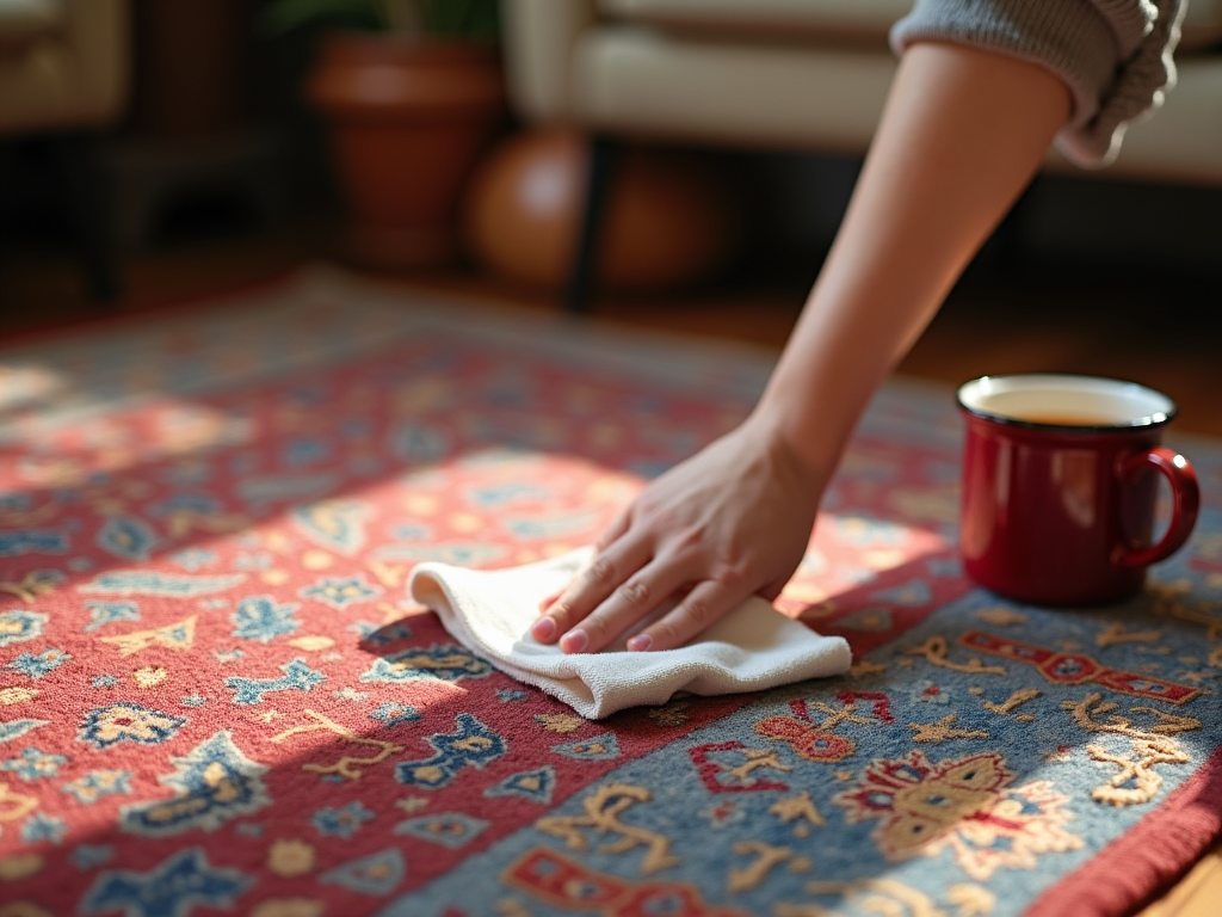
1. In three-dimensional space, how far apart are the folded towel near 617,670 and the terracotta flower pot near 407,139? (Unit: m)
about 1.193 m
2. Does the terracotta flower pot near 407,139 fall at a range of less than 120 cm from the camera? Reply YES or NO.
NO
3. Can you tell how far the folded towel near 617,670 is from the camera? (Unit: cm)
about 90.4 cm
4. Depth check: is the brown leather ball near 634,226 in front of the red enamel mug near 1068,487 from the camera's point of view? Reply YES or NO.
NO
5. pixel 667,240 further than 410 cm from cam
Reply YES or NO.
NO
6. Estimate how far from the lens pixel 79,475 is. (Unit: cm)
about 124.2 cm
